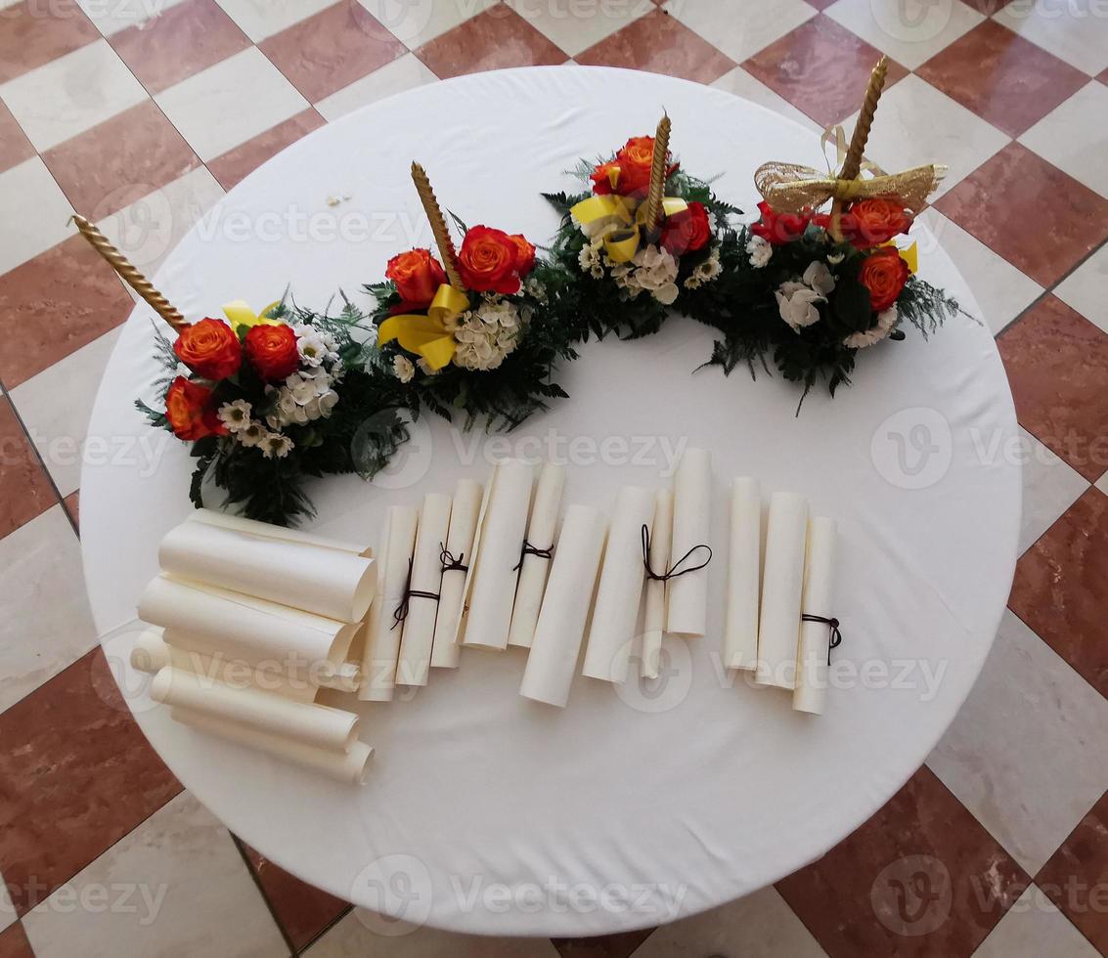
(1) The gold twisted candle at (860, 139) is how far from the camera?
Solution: about 129.7 centimetres
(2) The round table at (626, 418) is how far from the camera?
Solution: about 143.3 centimetres
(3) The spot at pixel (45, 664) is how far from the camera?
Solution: about 185.6 centimetres
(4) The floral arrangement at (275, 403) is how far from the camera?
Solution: about 134.8 centimetres
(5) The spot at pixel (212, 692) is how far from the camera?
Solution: about 124.5 centimetres
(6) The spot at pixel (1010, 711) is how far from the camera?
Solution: about 177.0 centimetres
